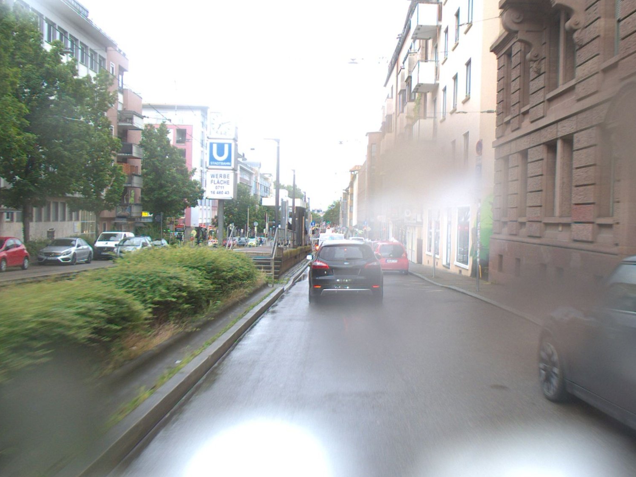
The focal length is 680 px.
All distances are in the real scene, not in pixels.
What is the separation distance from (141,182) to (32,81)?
33974 mm

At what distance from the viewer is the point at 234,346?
990 centimetres

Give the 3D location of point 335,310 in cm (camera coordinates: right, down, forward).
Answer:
(40, 155, 1538)

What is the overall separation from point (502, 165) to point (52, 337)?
65.3ft

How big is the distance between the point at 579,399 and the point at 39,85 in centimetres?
3490

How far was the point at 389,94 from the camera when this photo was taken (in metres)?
70.4

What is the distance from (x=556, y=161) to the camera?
18.5 meters

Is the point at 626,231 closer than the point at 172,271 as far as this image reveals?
No

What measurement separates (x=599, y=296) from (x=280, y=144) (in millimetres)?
20736

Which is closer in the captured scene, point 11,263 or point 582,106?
point 582,106

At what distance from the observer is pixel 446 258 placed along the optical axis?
34753mm

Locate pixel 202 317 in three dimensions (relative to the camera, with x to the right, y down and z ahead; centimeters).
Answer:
(-185, 121, 1110)

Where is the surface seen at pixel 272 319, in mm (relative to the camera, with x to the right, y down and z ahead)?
(-875, 1491, 13234)

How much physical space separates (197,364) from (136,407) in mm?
1907

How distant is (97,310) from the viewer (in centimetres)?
614

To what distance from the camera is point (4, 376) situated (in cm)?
446

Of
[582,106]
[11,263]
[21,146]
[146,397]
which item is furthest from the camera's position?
[21,146]

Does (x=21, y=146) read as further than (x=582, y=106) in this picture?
Yes

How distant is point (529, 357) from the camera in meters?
8.87

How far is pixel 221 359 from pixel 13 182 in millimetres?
32622

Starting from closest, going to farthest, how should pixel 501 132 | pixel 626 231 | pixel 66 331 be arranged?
1. pixel 66 331
2. pixel 626 231
3. pixel 501 132

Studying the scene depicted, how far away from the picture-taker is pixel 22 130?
32.1 meters

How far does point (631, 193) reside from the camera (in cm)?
1283
